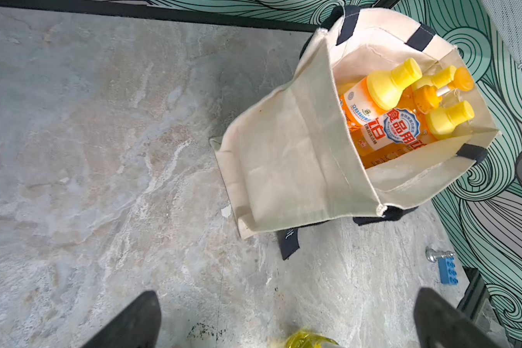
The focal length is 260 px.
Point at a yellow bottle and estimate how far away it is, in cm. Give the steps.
Pixel: (370, 99)
Opposite edges: (369, 74), (391, 109)
Size in pixels = sqrt((391 - 369)^2 + (109 - 74)^2) = 41 px
Real size: about 5.3 cm
Distance from the camera = focal length * real size / size in pixels = 260 * 5.3 / 41 = 33.6 cm
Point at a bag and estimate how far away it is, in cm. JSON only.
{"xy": [295, 176], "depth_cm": 27.1}
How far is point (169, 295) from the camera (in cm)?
30.9
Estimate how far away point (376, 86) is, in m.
0.346
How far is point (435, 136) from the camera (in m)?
0.411
